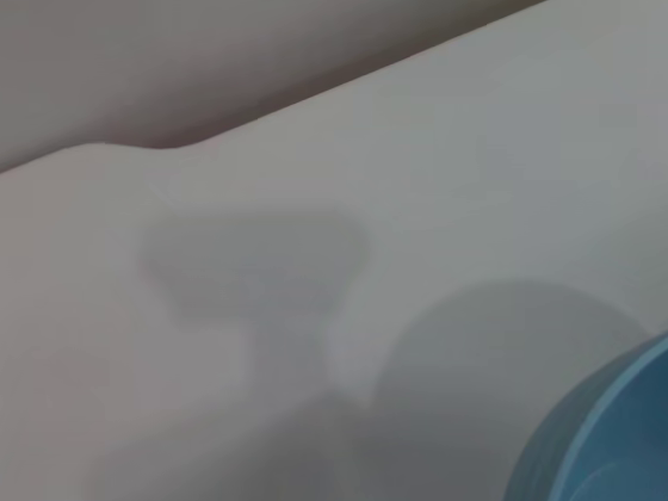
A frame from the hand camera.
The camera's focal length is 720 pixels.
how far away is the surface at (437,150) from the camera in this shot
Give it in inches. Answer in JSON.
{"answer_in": 14.4}
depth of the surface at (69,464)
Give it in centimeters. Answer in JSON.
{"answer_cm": 30.0}
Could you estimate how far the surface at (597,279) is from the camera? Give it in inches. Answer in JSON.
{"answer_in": 13.5}
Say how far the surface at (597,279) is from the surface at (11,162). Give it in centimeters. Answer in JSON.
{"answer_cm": 28.8}
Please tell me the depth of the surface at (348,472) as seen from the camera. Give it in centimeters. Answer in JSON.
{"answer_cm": 30.3}
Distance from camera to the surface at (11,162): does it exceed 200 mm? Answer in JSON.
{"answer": true}
